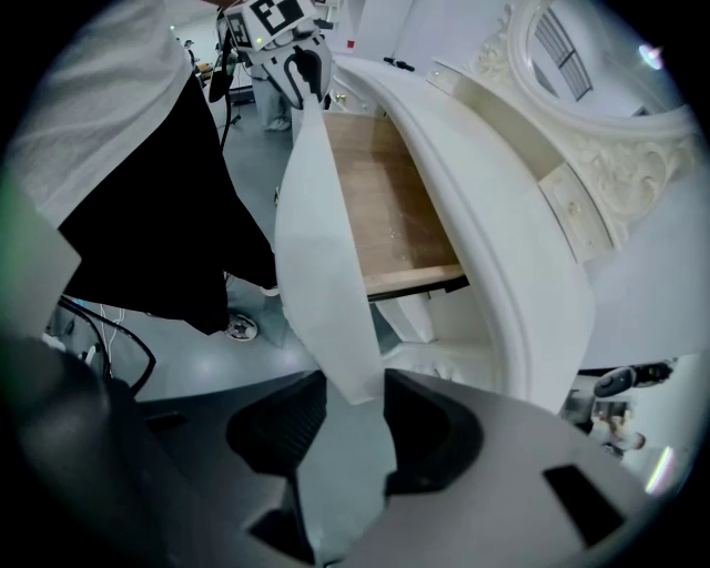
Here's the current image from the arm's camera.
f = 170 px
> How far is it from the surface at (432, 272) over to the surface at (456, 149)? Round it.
13 cm
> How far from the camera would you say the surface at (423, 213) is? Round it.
26 cm
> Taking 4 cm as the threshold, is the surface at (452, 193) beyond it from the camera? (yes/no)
Yes
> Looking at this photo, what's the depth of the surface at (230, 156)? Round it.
93 cm
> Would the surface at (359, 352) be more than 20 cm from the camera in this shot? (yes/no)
No
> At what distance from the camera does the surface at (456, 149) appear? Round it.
12 cm
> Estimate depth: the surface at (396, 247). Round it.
23 cm
